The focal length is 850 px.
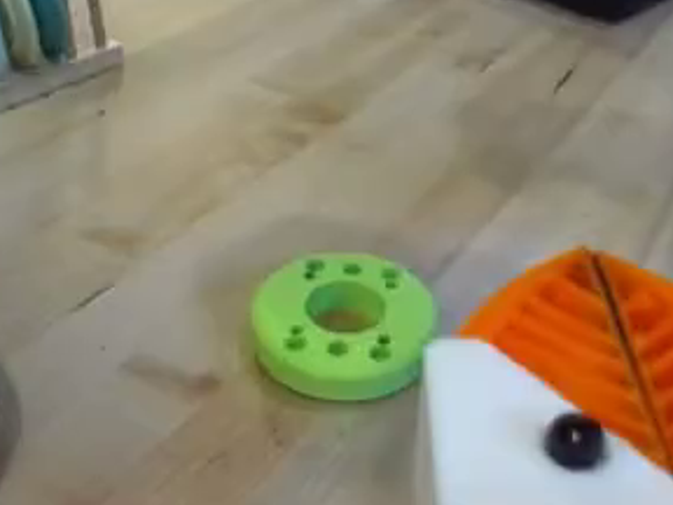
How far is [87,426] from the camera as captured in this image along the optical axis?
367 mm

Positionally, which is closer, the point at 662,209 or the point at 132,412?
the point at 132,412

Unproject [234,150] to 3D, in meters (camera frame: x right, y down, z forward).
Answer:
(-0.065, -0.066, 0.551)

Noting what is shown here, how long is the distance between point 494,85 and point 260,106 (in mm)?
184

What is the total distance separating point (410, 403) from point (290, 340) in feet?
0.199

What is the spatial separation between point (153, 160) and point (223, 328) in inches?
6.49

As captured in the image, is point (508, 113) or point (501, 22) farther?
point (501, 22)

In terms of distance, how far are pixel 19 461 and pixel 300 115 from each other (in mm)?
317

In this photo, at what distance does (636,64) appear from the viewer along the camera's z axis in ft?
2.273

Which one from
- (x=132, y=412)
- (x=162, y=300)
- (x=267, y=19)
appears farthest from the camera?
(x=267, y=19)

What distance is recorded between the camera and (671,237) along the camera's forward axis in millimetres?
495

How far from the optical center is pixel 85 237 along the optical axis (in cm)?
47.2

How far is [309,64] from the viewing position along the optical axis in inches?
25.94

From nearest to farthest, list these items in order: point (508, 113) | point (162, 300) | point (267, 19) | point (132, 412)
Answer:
1. point (132, 412)
2. point (162, 300)
3. point (508, 113)
4. point (267, 19)

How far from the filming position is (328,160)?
1.799 ft

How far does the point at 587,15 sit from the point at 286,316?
52.5 cm

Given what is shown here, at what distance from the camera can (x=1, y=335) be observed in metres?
0.409

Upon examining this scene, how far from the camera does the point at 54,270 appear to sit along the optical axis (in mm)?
449

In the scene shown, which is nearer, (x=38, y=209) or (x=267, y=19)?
(x=38, y=209)

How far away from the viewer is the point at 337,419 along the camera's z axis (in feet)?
1.225

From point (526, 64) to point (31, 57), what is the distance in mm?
373

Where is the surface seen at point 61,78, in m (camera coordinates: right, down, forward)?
(-0.191, -0.122, 0.605)

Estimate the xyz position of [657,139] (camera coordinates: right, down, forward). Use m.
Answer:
(0.230, -0.081, 0.594)
